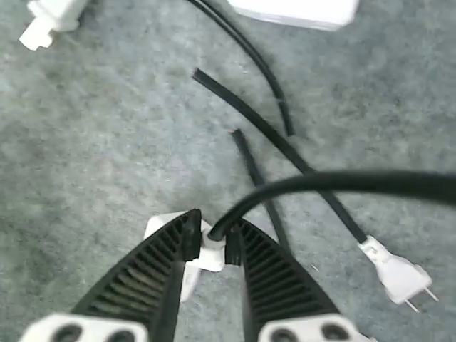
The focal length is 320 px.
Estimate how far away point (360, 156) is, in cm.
17.1
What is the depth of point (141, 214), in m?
0.196
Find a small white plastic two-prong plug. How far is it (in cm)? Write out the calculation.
Position in the image: (404, 279)
Edge pixels: (380, 281), (411, 263)
Apparent size = √((411 − 380)² + (281 − 263)²) = 36 px
Actual size ≈ 2.0 cm
Distance from the camera = focal length × actual size ÷ apparent size = 320 × 2.0 ÷ 36 = 17.8 cm
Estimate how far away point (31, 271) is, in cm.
20.6
